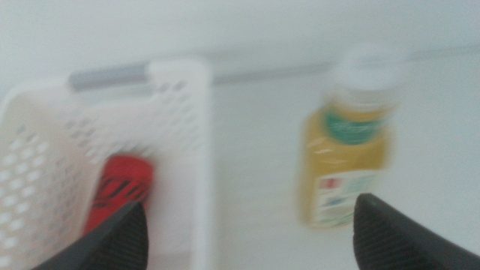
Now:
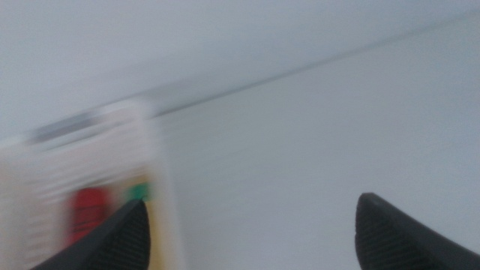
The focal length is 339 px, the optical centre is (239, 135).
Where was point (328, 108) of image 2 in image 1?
[450, 104]
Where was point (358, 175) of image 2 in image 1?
[476, 205]
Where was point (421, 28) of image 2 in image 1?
out of view
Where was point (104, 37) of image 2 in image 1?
out of view
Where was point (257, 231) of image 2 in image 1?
[320, 244]
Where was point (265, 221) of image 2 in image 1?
[333, 234]
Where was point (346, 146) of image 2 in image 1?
[465, 161]
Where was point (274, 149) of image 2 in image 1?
hidden
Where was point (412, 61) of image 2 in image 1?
out of view
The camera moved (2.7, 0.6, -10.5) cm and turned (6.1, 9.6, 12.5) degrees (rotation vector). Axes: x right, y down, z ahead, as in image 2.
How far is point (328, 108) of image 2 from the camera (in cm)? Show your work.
Same point in image 1: (450, 104)
Lens distortion: small
With the camera's turn undone = (450, 104) rotated by (-6.1, -9.6, -12.5) degrees = (370, 106)
Shift in x = 370 − 328 = 42 px
Pixels from centre = 370 − 239 = 131 px
Depth = (focal length × move right − pixels from centre × move ahead) ÷ shift = (339 × 2.7 − 131 × (-10.5)) ÷ 42 = (915.3 − (-1375.5)) ÷ 42 = 2290.8 ÷ 42 = 54.5 cm
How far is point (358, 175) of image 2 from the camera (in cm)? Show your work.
Same point in image 1: (476, 205)
Lens distortion: small
With the camera's turn undone = (476, 205) rotated by (-6.1, -9.6, -12.5) degrees = (416, 191)
Shift in x = 416 − 358 = 58 px
Pixels from centre = 416 − 239 = 177 px
Depth = (focal length × move right − pixels from centre × move ahead) ÷ shift = (339 × 2.7 − 177 × (-10.5)) ÷ 58 = (915.3 − (-1858.5)) ÷ 58 = 2773.8 ÷ 58 = 47.8 cm
